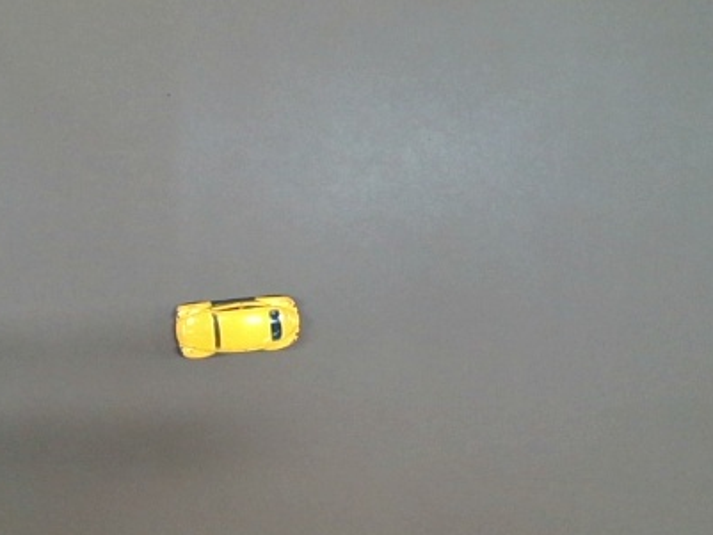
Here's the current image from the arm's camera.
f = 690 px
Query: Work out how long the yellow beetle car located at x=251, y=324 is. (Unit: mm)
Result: 105 mm or so.
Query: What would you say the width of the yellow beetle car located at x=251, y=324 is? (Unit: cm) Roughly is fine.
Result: My estimate is 5 cm.
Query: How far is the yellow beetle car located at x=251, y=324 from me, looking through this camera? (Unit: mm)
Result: Close to 574 mm.
